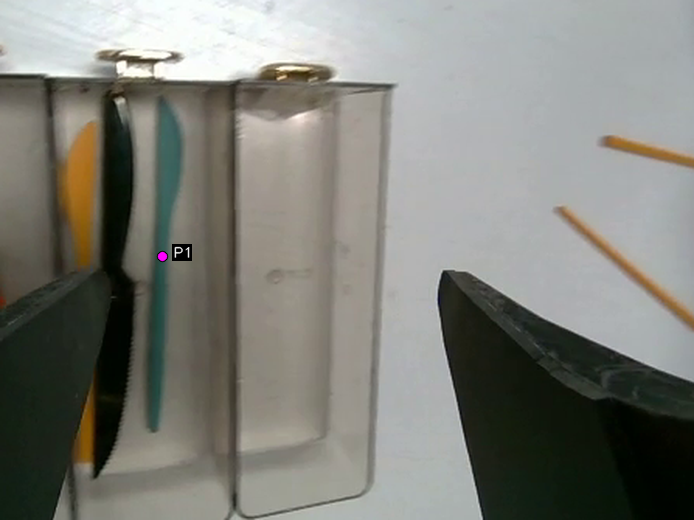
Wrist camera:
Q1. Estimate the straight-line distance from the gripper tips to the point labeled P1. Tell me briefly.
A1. Straight-line range from the fingertips to the point labeled P1: 20.2 cm.

